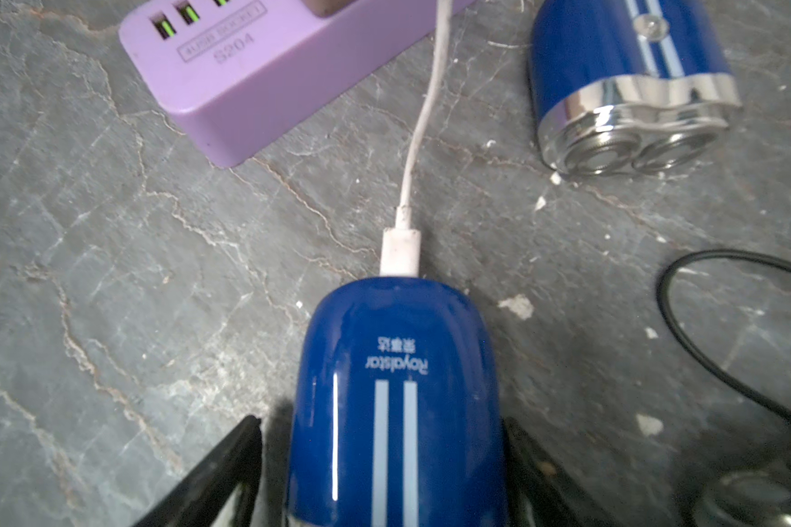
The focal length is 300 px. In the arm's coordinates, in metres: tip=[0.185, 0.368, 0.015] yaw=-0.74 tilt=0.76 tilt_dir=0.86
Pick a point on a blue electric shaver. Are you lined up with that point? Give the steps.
Blue electric shaver: pixel (397, 397)
Spot straight below the gripper: (384, 429)
Offset right in the image ≈ 0.003 m
Offset up in the image ≈ 0.013 m
Image right, in the arm's axes = (cos(yaw), sin(yaw)) = (cos(-0.74), sin(-0.74)) = (0.738, -0.674)
Image up, in the arm's axes = (-sin(yaw), cos(yaw)) = (0.674, 0.738)
Move = offset right · image right + offset up · image up = 0.003 · (0.738, -0.674) + 0.013 · (0.674, 0.738) = (0.011, 0.008) m
New position = tip + move = (0.185, 0.368) + (0.011, 0.008) = (0.196, 0.376) m
Distance to move = √(0.011² + 0.008²) = 0.014 m
Lined up (within 0.02 m)? 0.014 < 0.02, so yes
